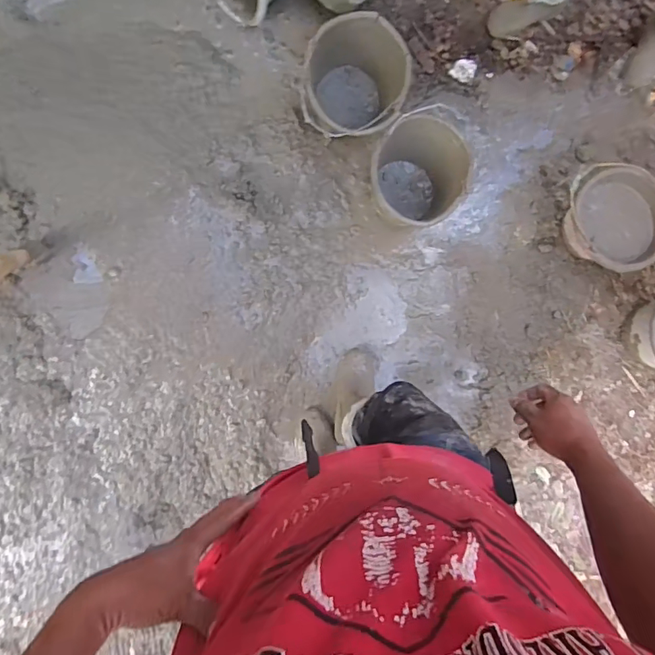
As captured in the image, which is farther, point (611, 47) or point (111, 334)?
point (611, 47)

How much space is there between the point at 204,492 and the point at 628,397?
134.8 centimetres

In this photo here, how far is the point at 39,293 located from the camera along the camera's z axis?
1307mm

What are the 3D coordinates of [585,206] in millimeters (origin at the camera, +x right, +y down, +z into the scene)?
(785, -369, 1448)

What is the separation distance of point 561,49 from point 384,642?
74.50 inches

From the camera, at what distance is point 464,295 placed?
1538mm

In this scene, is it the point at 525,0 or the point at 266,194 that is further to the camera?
the point at 525,0

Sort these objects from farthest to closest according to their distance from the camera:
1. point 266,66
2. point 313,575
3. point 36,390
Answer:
point 266,66
point 36,390
point 313,575

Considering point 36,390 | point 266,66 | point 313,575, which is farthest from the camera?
point 266,66

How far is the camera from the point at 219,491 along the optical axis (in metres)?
1.426

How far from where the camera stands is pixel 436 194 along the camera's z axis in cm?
152.9

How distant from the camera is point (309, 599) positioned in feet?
0.997

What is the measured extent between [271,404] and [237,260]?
0.417m

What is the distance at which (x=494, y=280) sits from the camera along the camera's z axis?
1.552 m

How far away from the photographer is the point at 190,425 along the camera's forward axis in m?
1.379

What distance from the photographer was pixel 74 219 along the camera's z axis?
131.5 centimetres

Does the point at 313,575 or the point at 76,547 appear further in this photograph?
the point at 76,547

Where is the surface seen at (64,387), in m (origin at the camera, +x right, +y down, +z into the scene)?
(-0.698, 0.159, 1.326)

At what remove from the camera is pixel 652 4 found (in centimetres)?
164.6

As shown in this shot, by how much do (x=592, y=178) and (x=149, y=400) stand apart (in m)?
1.428

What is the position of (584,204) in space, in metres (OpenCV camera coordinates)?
(0.782, -0.373, 1.446)

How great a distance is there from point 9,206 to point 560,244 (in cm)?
160.2

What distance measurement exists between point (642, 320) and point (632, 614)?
4.354ft
